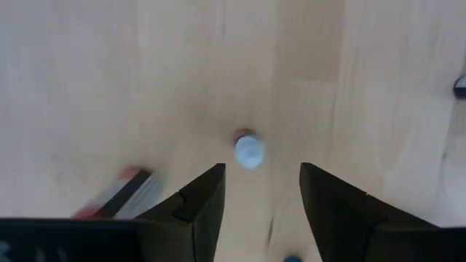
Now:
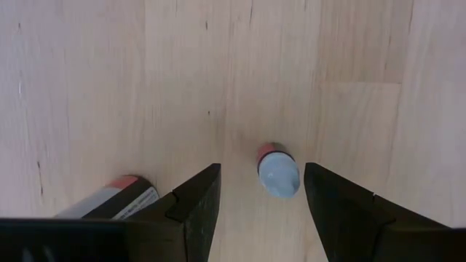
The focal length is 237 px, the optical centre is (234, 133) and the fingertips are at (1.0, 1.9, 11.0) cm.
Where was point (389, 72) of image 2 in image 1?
[328, 75]
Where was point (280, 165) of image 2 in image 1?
[248, 143]
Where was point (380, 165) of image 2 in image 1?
[322, 143]
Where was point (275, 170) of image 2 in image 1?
[246, 148]
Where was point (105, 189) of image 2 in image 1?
[117, 181]
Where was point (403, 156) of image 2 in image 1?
[338, 136]
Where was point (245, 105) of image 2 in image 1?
[223, 99]
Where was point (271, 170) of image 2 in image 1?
[243, 149]
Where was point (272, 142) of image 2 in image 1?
[244, 128]
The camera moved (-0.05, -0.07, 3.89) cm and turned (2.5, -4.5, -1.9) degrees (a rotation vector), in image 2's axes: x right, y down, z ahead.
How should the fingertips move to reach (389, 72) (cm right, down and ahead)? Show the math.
Match in image 1: (328, 75)
Lens distortion: small
With the camera's turn undone = (328, 75) rotated by (-2.5, 4.5, 1.9) degrees = (351, 88)
Parallax in x = 351 - 389 = -38 px
Pixels from centre = 351 - 234 = 117 px
Depth = (focal length * move right - pixels from centre * move ahead) / parallax = (237 * (-0.05) - 117 * 3.89) / (-38) = (-11.85 - 455.13) / (-38) = -466.98 / (-38) = 12.3 cm
Right of the camera = (x - centre x) * depth / focal length = (389 - 234) * 12.3 / 237 = 8.0 cm
Down from the camera = (y - centre y) * depth / focal length = (72 - 133) * 12.3 / 237 = -3.2 cm
Offset = (right, down, depth) - fingertips = (8.0, -3.2, 12.3) - (1.0, 1.9, 11.0) = (7.0, -5.1, 1.3) cm
Would the fingertips close on that exact spot? no
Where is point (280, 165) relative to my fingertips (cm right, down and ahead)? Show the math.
Match in image 1: (248, 143)
Lens distortion: small
With the camera's turn undone = (248, 143) rotated by (-2.5, 4.5, 1.9) degrees = (266, 154)
Parallax in x = 266 - 280 = -14 px
Pixels from centre = 266 - 234 = 32 px
Depth = (focal length * move right - pixels from centre * move ahead) / parallax = (237 * (-0.05) - 32 * 3.89) / (-14) = (-11.85 - 124.48) / (-14) = -136.33 / (-14) = 9.7 cm
Right of the camera = (x - centre x) * depth / focal length = (280 - 234) * 9.7 / 237 = 1.9 cm
Down from the camera = (y - centre y) * depth / focal length = (165 - 133) * 9.7 / 237 = 1.3 cm
Offset = (right, down, depth) - fingertips = (1.9, 1.3, 9.7) - (1.0, 1.9, 11.0) = (0.9, -0.6, -1.3) cm
Would the fingertips close on that exact spot? yes
